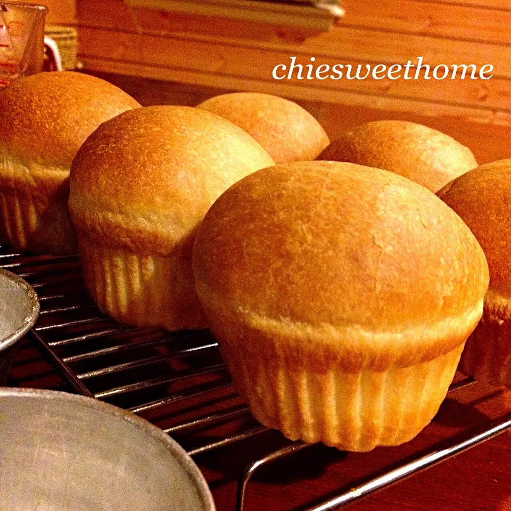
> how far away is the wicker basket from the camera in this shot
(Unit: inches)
29
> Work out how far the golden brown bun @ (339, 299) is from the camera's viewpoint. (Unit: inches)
12
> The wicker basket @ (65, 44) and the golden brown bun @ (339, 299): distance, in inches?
20
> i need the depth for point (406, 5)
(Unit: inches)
34
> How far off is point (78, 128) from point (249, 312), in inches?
5
